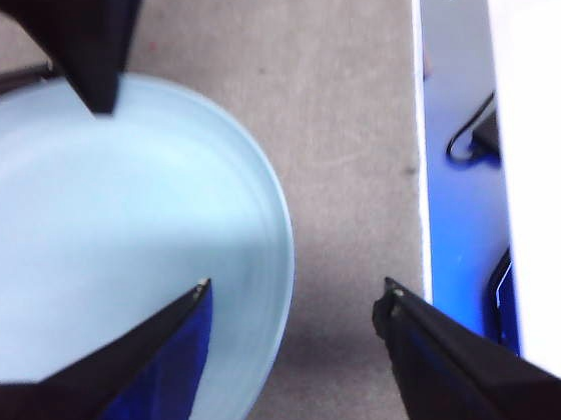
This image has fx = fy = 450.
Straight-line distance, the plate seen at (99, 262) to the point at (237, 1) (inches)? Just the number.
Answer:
12.2
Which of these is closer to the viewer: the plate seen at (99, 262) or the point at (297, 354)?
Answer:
plate seen at (99, 262)
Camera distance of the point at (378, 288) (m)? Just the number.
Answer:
0.300
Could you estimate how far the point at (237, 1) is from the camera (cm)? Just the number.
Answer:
42.8
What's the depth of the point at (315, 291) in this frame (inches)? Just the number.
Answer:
12.4
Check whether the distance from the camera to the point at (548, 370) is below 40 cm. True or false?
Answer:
true
